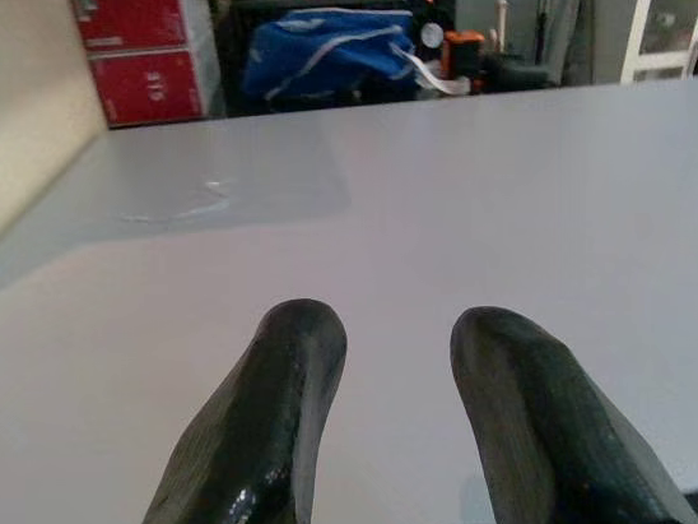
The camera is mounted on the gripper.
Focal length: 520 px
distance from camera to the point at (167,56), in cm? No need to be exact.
79 cm.
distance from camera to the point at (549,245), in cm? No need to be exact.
38 cm.
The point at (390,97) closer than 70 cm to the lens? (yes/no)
No.
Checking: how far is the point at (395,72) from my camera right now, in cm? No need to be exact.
86 cm.
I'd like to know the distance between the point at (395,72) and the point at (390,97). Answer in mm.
43 mm.
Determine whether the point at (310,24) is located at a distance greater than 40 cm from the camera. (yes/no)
Yes.
